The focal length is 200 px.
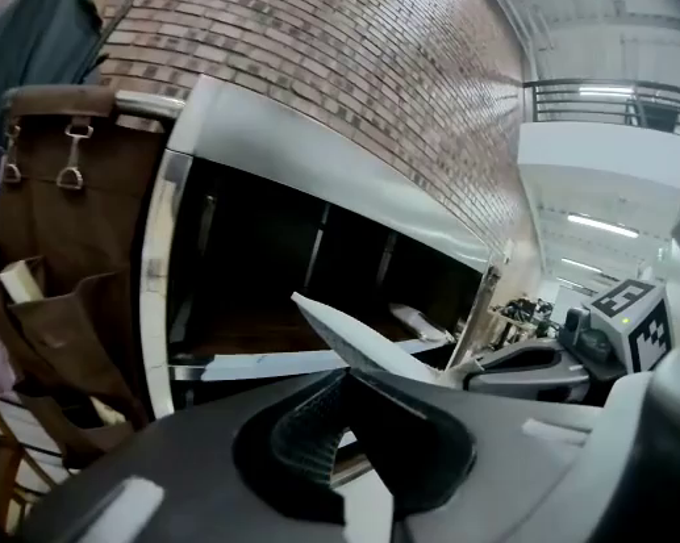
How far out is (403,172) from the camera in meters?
0.912

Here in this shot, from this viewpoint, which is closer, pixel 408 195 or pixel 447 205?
pixel 408 195

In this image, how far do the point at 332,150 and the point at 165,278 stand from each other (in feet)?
0.708

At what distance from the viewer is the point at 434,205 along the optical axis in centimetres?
31.8

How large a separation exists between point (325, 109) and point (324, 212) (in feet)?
1.374

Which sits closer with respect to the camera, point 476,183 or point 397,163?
point 397,163

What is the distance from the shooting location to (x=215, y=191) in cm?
48.5

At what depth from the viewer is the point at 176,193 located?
0.139 meters

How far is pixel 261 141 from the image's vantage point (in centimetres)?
16.6

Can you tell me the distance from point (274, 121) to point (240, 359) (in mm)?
289

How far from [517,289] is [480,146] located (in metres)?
3.251

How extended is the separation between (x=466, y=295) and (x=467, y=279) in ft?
0.171

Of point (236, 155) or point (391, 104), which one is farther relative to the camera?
point (391, 104)

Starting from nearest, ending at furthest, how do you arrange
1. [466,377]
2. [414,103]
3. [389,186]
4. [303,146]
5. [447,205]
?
[466,377] → [303,146] → [389,186] → [414,103] → [447,205]

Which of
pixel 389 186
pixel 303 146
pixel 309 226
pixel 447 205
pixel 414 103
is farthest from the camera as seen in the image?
pixel 447 205

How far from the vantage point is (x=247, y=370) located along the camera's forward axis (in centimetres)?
23.8

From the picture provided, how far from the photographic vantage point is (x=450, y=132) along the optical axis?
1013 millimetres

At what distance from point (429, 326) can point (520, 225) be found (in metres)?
2.979

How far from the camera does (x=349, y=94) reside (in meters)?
0.661

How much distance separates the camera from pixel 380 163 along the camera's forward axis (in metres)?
0.241

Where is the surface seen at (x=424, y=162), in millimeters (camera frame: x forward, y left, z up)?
(963, -459, 601)

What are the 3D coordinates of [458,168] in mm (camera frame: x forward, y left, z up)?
(1137, -794, 697)

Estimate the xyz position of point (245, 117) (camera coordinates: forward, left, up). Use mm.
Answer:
(151, 90, 146)
